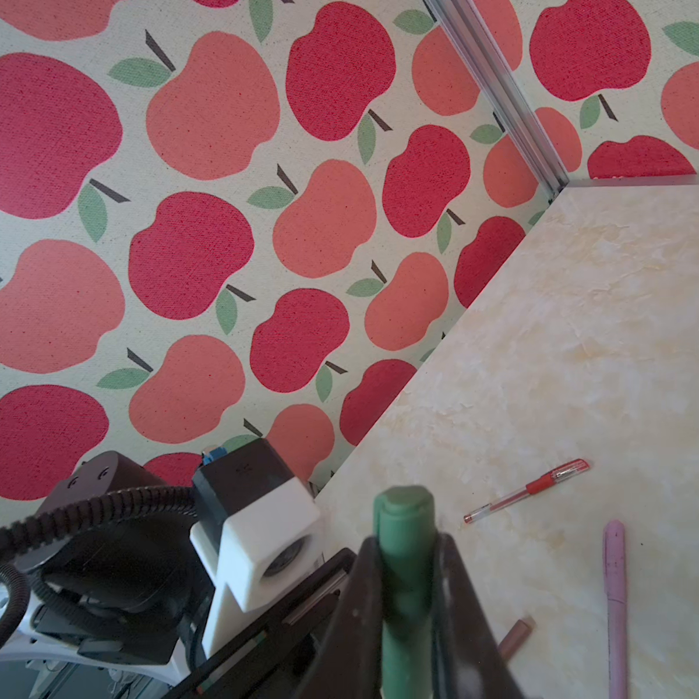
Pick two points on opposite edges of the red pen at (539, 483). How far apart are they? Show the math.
Physical size ≈ 15.2 cm
Edges: (463, 519), (586, 461)
Apparent size = sqrt((586 - 463)^2 + (519 - 461)^2) = 136 px
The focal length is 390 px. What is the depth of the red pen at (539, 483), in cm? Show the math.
Depth = focal length * physical size / apparent size = 390 * 15.2 / 136 = 43.6 cm
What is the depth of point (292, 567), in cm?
15.0
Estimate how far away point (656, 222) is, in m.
0.518
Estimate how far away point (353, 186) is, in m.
0.640
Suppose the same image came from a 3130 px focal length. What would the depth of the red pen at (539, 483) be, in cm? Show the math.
Depth = focal length * physical size / apparent size = 3130 * 15.2 / 136 = 349.8 cm
